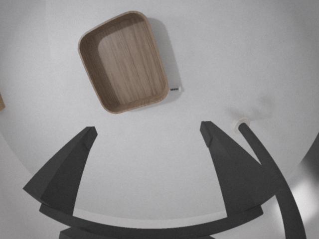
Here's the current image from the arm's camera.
The depth of the point at <281, 53> is 289 mm.
Seen from the camera, the point at <94, 3> lies at a depth of 234 mm.
The camera sees the bolt located at <176, 89> at a depth of 385 mm.
Depth-wise, of the point at <71, 73> and the point at <272, 119>, the nearer is the point at <71, 73>.
